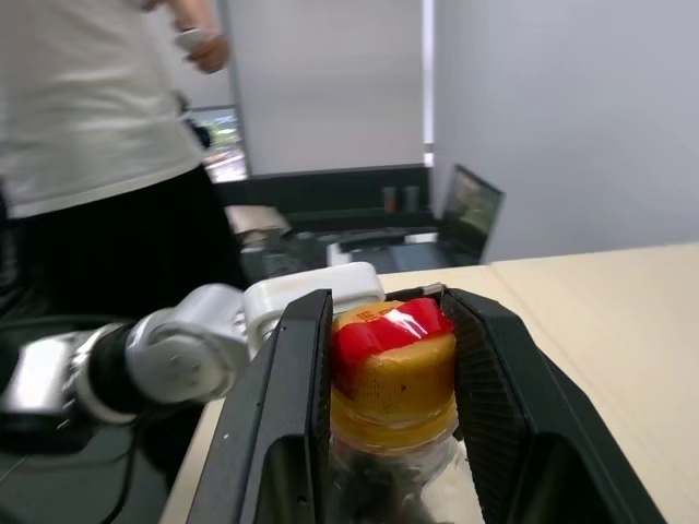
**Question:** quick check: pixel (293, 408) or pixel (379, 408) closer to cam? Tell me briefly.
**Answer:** Comparing pixel (293, 408) with pixel (379, 408), the nearer to the camera is pixel (293, 408).

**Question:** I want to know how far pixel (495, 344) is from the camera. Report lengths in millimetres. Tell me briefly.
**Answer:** Along the camera's viewing axis, pixel (495, 344) is 71 millimeters out.

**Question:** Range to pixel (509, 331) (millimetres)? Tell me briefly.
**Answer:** The distance from the camera to pixel (509, 331) is 73 millimeters.

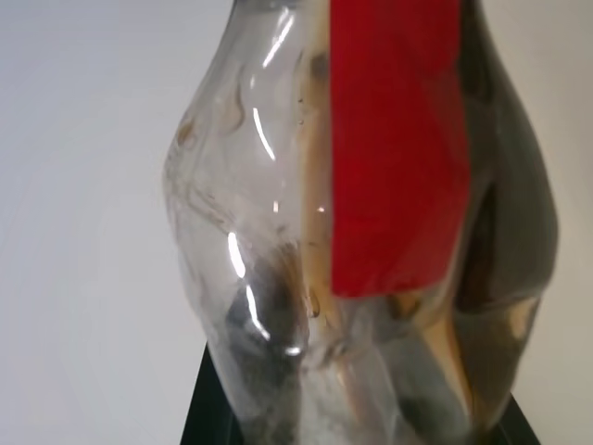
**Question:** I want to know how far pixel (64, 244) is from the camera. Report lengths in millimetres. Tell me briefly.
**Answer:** Along the camera's viewing axis, pixel (64, 244) is 368 millimeters out.

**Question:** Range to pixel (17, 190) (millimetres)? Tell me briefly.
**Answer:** The distance from the camera to pixel (17, 190) is 378 millimeters.

